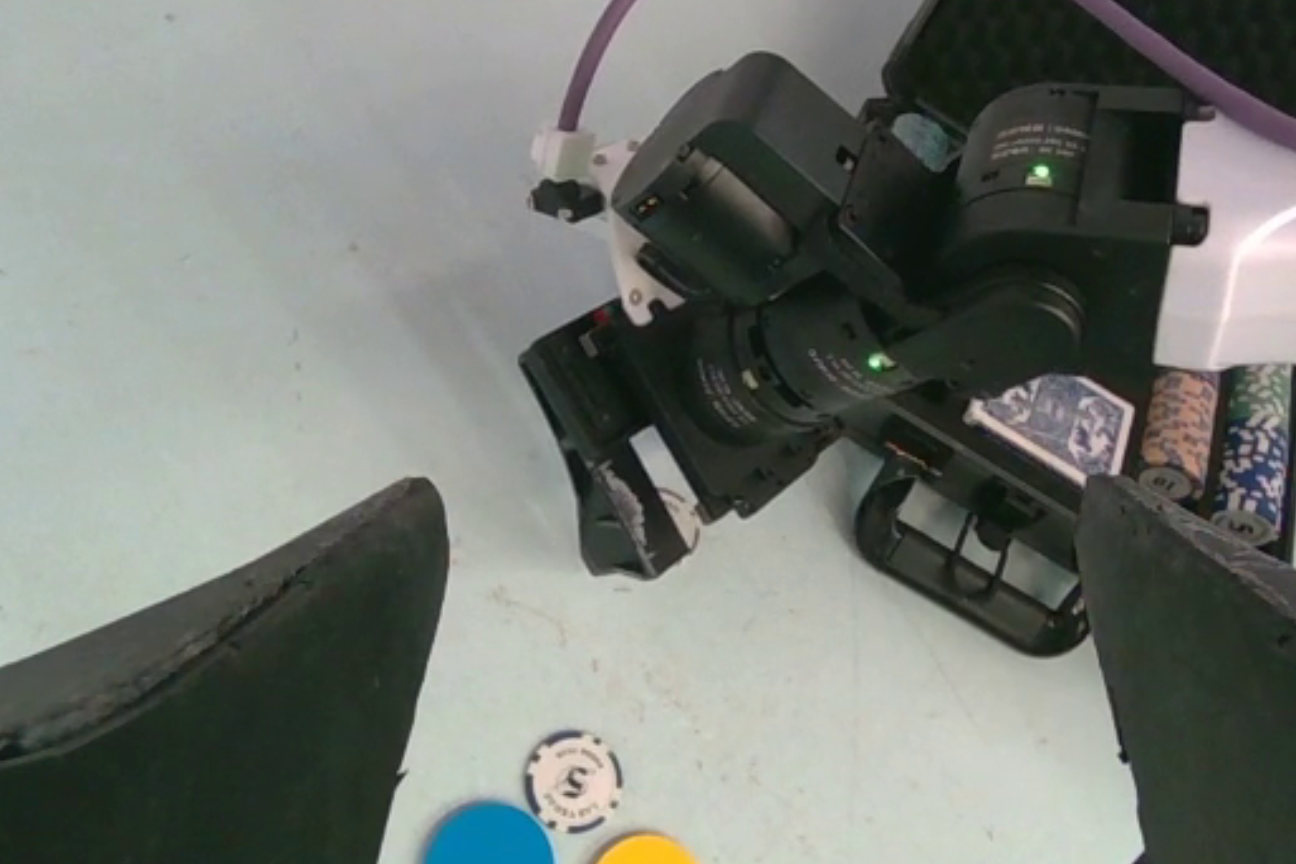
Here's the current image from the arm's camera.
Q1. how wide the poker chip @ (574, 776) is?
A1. 1.6 inches.

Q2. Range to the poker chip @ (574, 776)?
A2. 17.6 inches.

